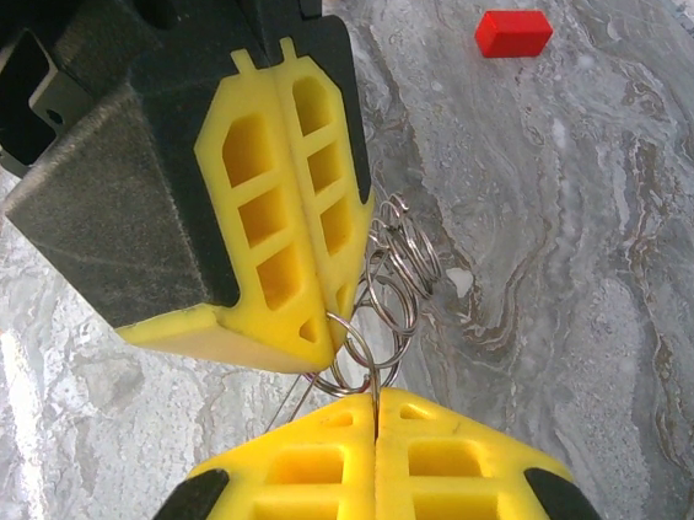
From where the picture was taken, the red block is about 42.3 centimetres away.
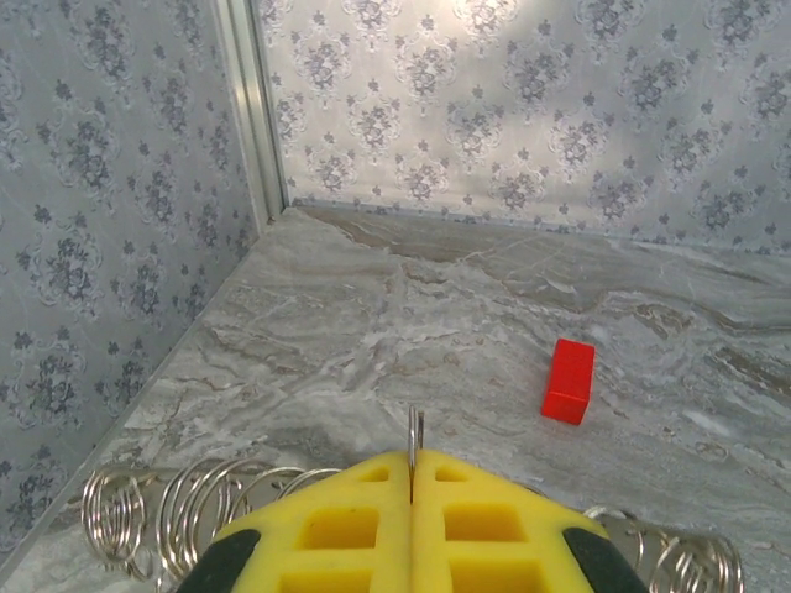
From where the picture was taken, the red block is about 35.1 centimetres away.
